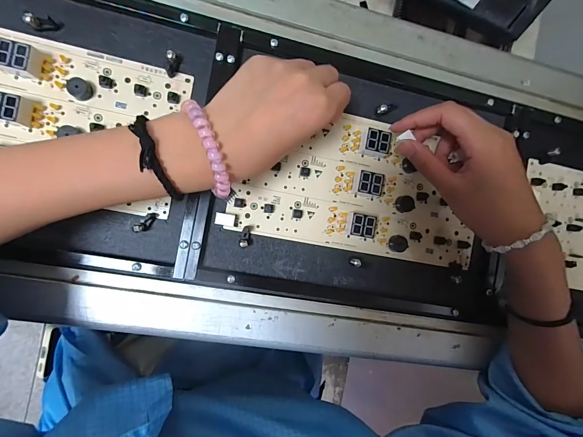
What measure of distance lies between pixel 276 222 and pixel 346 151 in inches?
3.91

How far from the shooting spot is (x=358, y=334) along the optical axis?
0.966 ft

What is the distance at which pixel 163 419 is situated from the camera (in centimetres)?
22.0

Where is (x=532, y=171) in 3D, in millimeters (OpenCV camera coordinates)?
(268, -52, 339)

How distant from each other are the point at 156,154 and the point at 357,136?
193mm

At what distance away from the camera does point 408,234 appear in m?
0.314

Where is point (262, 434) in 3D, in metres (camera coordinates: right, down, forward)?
(-0.024, 0.180, 0.254)

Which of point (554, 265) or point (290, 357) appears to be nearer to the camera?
point (554, 265)

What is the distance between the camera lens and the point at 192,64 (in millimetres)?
276

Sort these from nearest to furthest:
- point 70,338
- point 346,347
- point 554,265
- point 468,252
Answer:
point 554,265 → point 346,347 → point 468,252 → point 70,338

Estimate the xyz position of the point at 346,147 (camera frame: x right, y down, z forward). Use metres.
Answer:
(0.054, -0.071, 0.302)

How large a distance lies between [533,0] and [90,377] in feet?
2.116

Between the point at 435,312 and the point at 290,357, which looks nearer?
the point at 435,312

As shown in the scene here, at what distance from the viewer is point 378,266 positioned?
0.308 meters

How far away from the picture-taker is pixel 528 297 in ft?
0.837

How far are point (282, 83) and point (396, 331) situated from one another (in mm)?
250

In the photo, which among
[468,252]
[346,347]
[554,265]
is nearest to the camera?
[554,265]

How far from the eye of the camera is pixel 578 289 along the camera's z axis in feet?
1.188

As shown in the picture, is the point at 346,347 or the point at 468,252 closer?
the point at 346,347

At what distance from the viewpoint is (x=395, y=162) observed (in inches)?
12.21

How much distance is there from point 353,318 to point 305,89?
212 millimetres

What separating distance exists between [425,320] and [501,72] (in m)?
0.270

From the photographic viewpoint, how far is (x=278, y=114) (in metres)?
0.202
